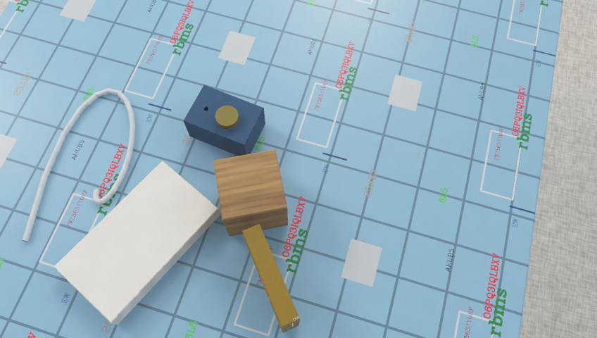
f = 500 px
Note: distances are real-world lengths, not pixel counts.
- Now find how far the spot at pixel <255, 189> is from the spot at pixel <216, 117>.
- 0.084 meters.
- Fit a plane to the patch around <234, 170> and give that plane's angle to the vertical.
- 90°.
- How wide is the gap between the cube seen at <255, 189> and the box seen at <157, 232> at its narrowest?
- 0.004 meters.
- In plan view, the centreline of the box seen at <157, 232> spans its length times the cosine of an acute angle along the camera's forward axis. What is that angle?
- 37°.
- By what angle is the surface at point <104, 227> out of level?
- 0°.
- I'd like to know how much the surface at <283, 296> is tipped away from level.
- 0°.
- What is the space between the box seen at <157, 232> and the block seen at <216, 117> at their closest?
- 0.039 meters.
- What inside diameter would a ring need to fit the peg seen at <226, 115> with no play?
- 0.021 meters.
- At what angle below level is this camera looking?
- 68°.
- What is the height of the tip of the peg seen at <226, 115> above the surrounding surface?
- 0.007 meters.
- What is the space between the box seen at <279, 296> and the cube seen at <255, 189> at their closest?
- 0.010 meters.
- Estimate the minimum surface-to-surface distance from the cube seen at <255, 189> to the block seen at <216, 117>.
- 0.018 meters.
